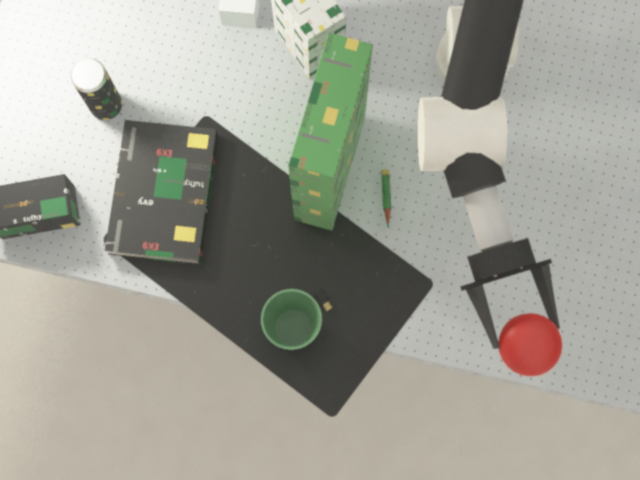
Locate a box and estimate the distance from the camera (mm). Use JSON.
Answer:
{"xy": [307, 28], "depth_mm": 1565}

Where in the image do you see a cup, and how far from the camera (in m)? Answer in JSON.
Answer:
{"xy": [291, 319], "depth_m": 1.629}

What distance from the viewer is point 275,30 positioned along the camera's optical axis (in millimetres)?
1731

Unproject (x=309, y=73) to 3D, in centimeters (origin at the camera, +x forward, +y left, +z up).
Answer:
(168.9, 1.6, 25.9)

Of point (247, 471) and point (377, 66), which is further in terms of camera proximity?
point (247, 471)

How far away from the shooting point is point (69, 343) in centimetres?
230.4

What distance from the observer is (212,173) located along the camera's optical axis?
1678 millimetres

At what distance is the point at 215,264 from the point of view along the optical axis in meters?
1.652

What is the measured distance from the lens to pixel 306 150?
1378 millimetres

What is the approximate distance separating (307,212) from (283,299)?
5.21 inches

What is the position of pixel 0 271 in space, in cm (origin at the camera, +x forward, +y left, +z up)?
(233.9, 68.8, -6.8)

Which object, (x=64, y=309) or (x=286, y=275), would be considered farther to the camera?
(x=64, y=309)

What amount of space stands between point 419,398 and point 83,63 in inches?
41.96

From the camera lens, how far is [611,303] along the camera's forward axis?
64.43 inches

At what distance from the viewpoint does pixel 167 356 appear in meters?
2.297

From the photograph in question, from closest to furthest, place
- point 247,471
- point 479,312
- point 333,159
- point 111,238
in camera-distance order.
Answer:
1. point 479,312
2. point 333,159
3. point 111,238
4. point 247,471

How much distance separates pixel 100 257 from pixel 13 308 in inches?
29.46

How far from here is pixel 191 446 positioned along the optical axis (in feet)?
7.404

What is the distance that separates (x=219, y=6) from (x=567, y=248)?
65.2 centimetres
